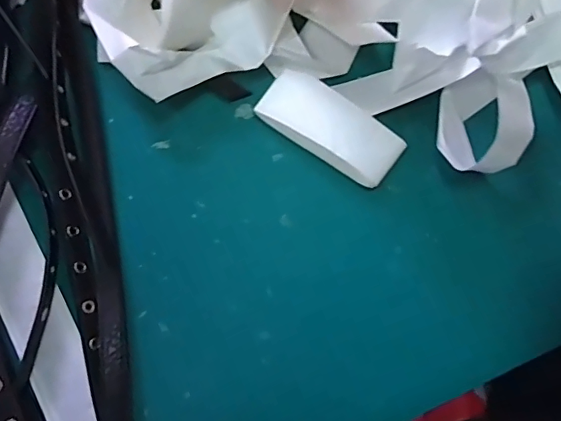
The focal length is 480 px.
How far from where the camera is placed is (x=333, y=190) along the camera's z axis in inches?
15.65

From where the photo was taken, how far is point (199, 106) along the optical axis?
40.1 centimetres

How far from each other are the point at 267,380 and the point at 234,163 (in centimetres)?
17.5

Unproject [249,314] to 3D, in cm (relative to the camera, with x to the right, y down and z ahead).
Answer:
(-2.5, 8.3, 38.0)

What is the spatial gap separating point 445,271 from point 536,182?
11.0cm

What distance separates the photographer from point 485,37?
379mm

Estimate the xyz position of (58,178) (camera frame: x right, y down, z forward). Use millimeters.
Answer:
(-177, -25, 374)

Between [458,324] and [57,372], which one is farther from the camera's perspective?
[458,324]

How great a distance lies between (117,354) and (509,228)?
12.85 inches

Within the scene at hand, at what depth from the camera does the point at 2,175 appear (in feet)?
1.16

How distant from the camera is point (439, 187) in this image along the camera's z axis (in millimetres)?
402

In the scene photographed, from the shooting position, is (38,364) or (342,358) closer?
(38,364)

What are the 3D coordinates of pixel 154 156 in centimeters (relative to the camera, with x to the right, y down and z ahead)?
(-10.4, -4.5, 39.2)

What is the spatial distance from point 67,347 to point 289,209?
0.655ft

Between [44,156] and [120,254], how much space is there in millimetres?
99

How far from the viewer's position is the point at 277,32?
1.295ft

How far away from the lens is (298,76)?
0.39m

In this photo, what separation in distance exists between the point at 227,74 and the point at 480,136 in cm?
21.8

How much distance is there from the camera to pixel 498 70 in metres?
0.39

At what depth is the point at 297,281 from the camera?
39.1cm
